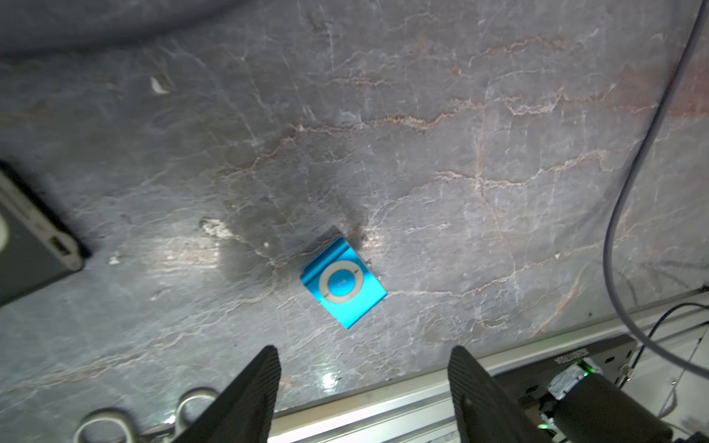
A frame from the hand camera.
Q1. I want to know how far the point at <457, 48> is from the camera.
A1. Maybe 119 millimetres.

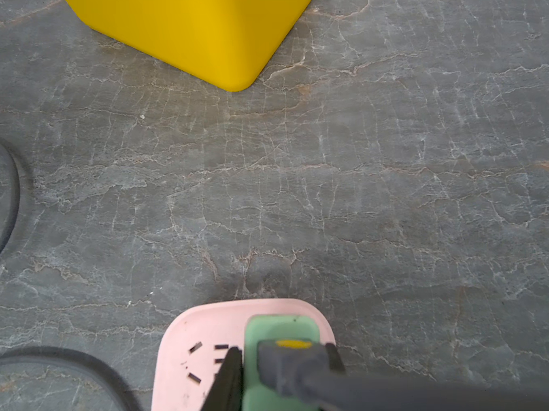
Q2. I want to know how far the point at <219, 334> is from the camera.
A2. Maybe 142 millimetres.

